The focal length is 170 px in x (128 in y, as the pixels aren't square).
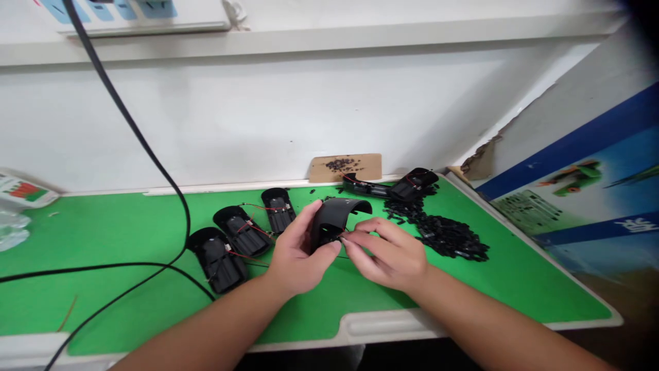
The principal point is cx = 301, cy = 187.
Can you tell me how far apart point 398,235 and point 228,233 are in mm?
280

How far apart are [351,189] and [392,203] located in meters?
0.101

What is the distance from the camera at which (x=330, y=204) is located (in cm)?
18.5

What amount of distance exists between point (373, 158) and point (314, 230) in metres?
0.310

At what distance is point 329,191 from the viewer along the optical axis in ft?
1.370

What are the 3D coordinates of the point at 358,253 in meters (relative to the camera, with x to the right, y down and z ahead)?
(0.067, 0.102, 0.194)

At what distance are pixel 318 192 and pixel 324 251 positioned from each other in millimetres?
245

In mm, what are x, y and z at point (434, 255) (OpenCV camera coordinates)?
(232, 155, 288)

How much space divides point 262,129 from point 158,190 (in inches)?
14.28

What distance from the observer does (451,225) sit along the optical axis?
0.324 meters

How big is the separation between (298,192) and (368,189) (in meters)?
0.174

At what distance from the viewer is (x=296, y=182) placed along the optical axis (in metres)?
0.451

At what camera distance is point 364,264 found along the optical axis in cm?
19.1

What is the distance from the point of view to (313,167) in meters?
0.411

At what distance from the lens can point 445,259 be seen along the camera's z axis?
11.09 inches

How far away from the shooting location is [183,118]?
0.301 meters

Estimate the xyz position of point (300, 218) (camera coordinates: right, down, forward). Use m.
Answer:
(0.000, 0.047, 0.190)

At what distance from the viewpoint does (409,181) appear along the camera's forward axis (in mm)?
398
